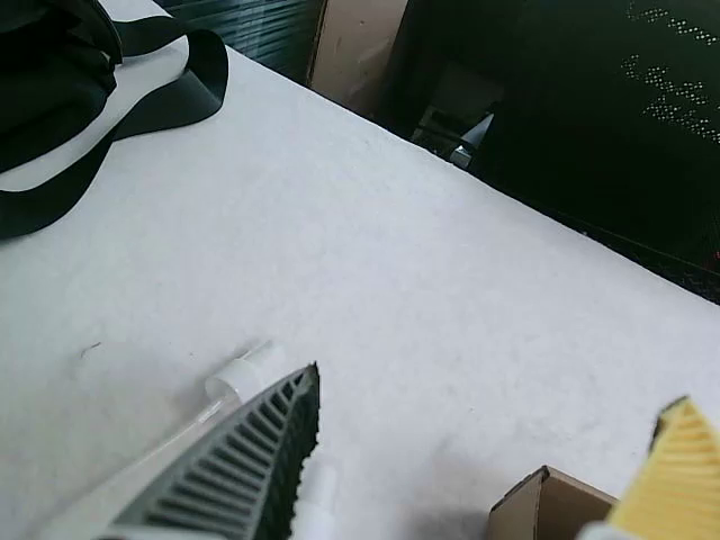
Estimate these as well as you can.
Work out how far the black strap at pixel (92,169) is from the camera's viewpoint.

31.2 cm.

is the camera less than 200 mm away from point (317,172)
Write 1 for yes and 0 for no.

0

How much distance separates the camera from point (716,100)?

50.9 cm.

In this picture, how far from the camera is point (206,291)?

28.7 cm.

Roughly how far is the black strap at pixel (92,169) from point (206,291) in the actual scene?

10.9 cm.

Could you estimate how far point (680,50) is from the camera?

49.8 cm.

